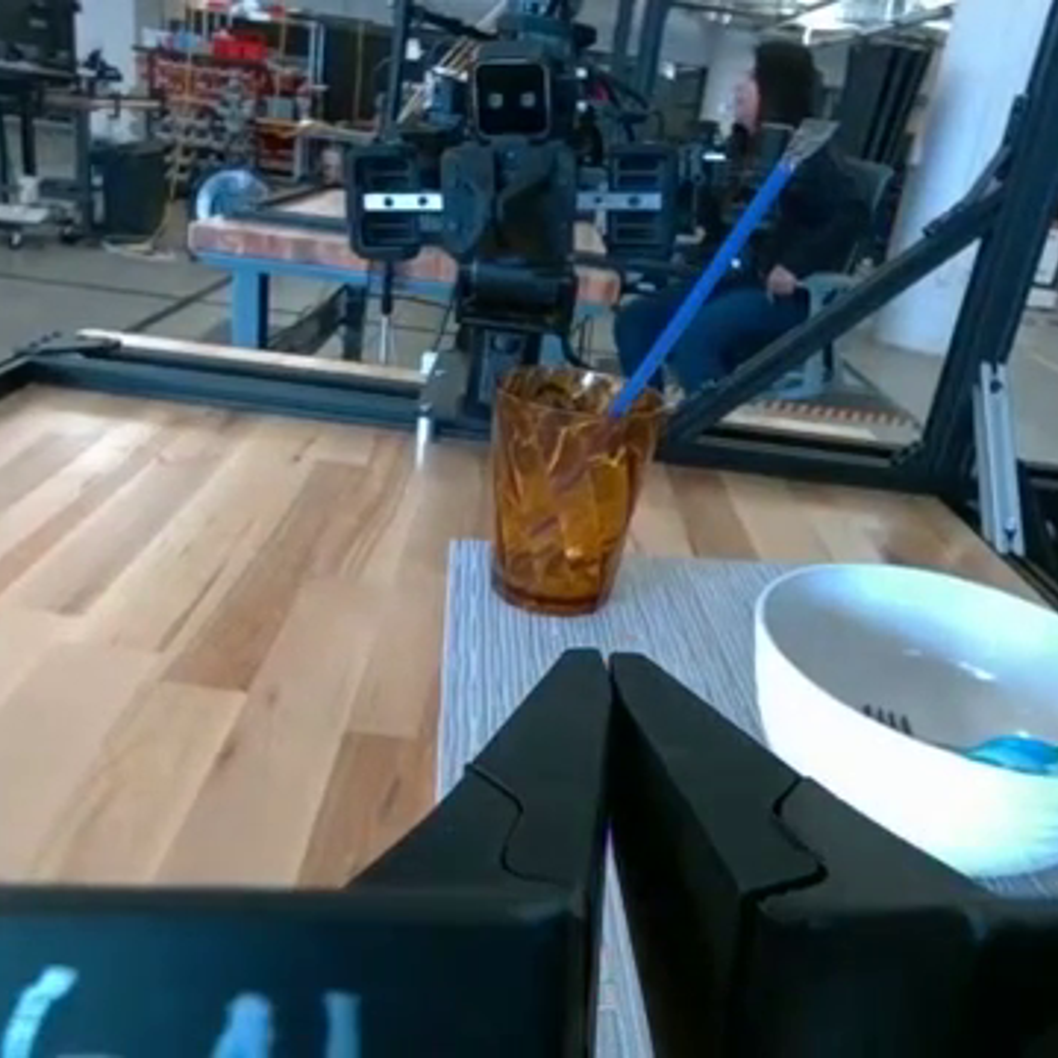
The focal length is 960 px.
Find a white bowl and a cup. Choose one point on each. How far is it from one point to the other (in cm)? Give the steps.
White bowl: pixel (909, 642), depth ≈ 43.0 cm
Cup: pixel (568, 451), depth ≈ 48.6 cm
Gap across the image ≈ 17.8 cm
Depth gap = 48.6 − 43.0 = 5.6 cm
Straight-line distance = √(gap across the image² + depth gap²) = √(17.8² + 5.6²) = 18.7 cm
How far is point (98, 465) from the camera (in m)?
0.651
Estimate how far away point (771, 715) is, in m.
0.362
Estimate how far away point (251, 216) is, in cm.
203.6
